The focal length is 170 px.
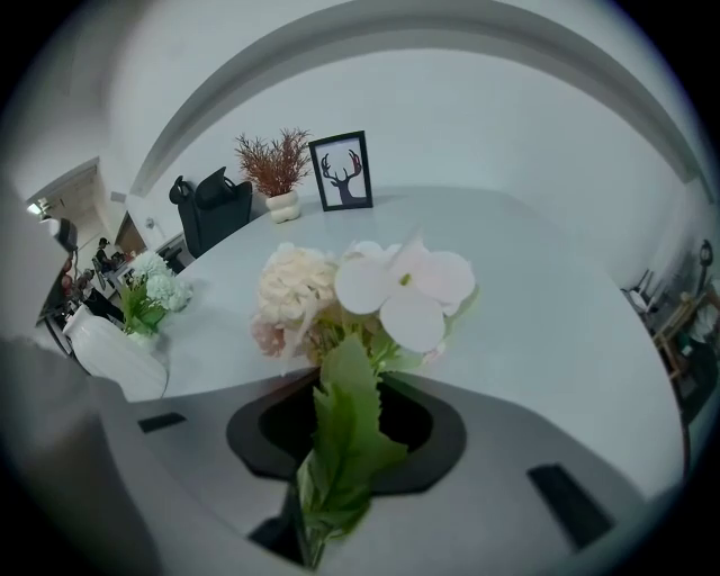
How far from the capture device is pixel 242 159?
377 millimetres

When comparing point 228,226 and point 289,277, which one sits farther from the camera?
point 228,226

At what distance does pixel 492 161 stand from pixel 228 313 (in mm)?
927

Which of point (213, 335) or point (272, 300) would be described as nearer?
point (272, 300)

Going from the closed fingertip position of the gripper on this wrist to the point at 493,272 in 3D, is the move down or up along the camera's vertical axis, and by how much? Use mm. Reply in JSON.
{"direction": "up", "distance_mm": 73}

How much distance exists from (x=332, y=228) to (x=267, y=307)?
0.317m

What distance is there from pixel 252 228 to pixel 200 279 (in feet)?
0.890

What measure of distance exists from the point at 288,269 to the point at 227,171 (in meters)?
1.181

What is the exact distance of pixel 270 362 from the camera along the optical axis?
144 mm

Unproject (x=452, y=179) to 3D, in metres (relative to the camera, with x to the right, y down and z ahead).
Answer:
(0.398, -0.439, 0.560)

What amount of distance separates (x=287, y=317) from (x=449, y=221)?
363mm

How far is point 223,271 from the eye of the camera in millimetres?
311

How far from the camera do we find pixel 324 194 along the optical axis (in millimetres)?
455

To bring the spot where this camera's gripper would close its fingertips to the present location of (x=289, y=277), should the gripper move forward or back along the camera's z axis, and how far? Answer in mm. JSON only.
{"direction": "back", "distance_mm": 23}

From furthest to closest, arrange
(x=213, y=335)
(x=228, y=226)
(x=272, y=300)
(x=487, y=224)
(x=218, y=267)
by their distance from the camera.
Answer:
(x=228, y=226)
(x=218, y=267)
(x=487, y=224)
(x=213, y=335)
(x=272, y=300)

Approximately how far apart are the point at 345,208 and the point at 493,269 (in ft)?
1.333

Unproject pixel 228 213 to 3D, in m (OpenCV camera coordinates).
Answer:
(-0.634, -0.382, 0.708)

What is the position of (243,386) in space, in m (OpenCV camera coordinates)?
(-0.100, 0.089, 0.126)

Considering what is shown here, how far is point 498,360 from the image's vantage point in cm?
10.7

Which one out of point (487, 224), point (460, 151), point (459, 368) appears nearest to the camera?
point (459, 368)

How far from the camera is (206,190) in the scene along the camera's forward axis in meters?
0.673

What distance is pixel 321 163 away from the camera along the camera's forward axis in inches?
15.61

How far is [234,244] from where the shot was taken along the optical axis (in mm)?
429

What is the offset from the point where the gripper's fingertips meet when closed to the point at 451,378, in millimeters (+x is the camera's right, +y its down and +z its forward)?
(80, 14, 1)

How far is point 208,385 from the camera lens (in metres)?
0.129

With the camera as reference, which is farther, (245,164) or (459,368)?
(245,164)

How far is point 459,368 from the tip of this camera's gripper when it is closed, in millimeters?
89
